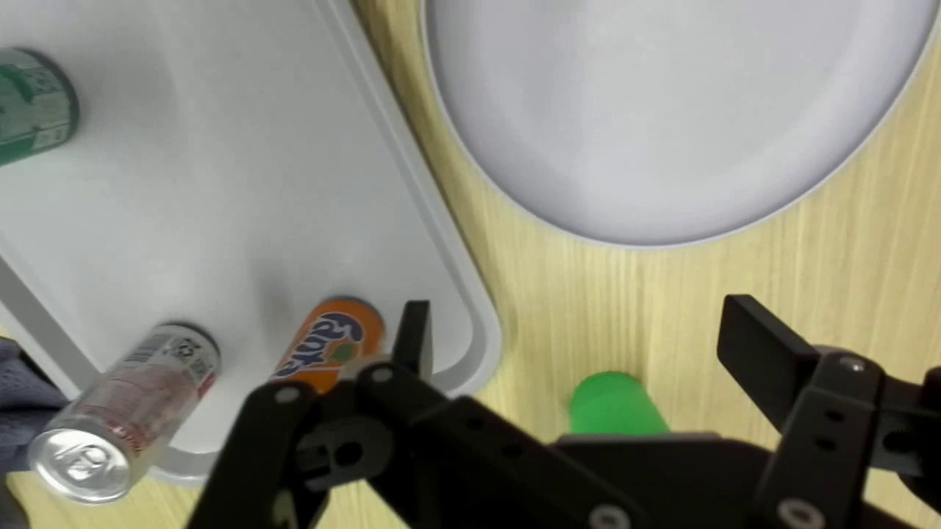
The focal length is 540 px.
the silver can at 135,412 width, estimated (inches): 2
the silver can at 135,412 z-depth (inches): 12
